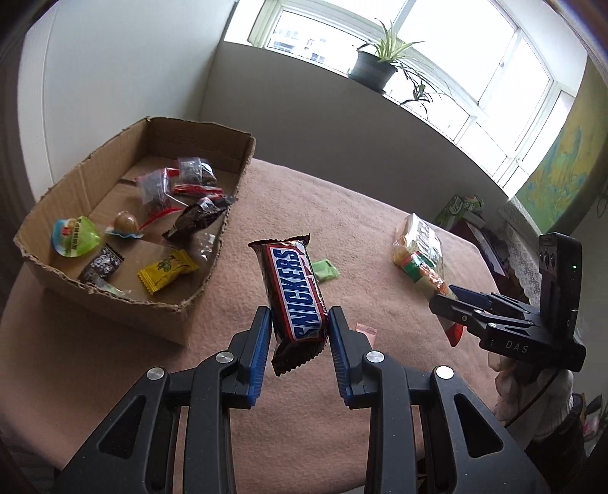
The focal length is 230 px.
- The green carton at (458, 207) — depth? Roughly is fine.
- 86 centimeters
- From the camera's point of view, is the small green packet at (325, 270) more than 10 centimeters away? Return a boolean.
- true
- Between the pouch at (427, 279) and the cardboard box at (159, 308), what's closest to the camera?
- the cardboard box
